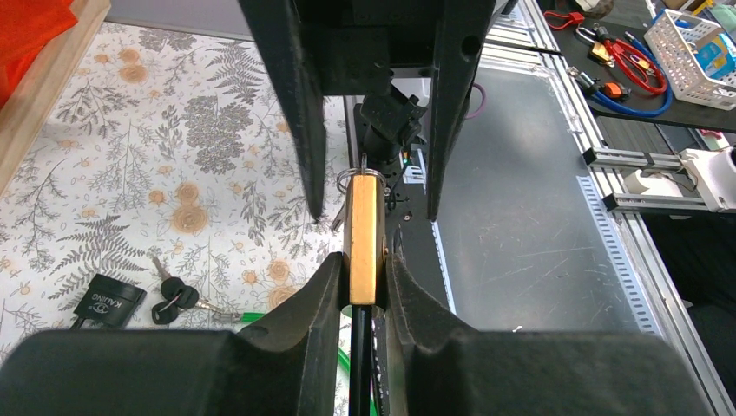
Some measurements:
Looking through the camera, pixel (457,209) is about 636 mm away.
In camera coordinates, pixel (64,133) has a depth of 519 mm.
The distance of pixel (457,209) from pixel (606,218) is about 324 mm.
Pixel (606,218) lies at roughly 722 mm from the camera.
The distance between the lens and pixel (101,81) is 573 mm.
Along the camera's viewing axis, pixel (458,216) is 628 mm out.
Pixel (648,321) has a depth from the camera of 634 mm.
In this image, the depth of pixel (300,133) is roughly 170 mm.
